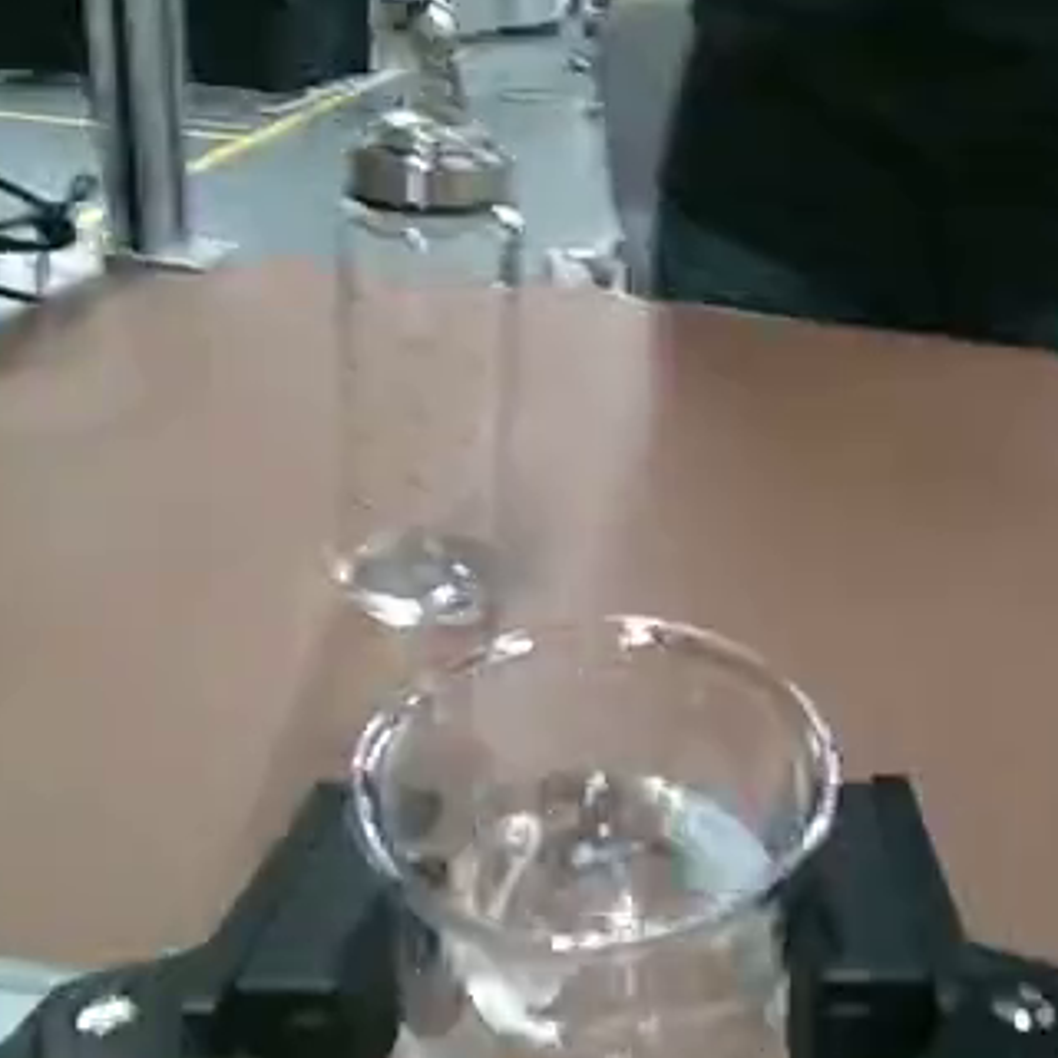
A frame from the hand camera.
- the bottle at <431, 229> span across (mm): 58
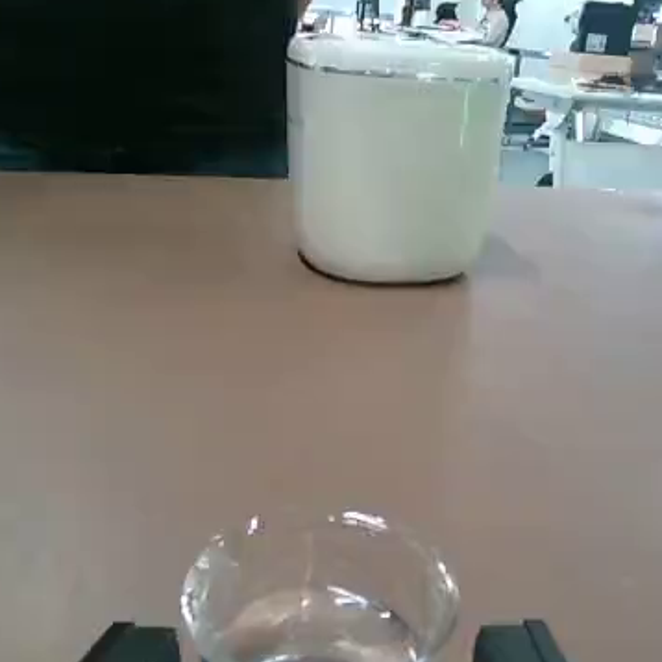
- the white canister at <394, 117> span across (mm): 127
